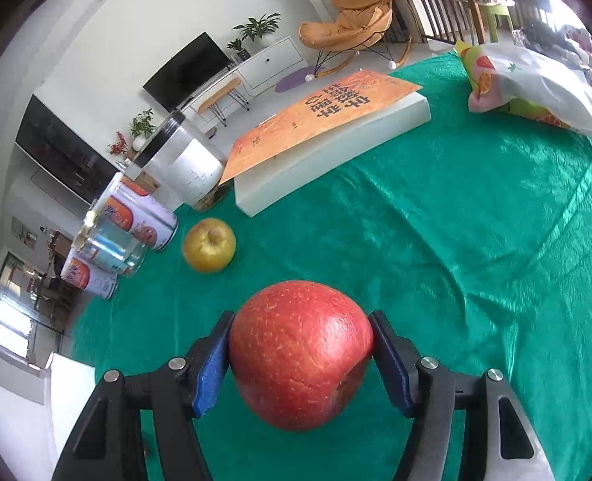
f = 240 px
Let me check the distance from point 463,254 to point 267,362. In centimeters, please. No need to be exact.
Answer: 12
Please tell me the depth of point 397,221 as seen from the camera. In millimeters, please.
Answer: 152
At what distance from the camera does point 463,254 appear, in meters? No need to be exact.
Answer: 0.12
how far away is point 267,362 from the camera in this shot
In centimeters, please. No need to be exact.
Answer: 7
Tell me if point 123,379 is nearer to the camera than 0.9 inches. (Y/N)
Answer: N
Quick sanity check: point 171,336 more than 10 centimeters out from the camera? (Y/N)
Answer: Y
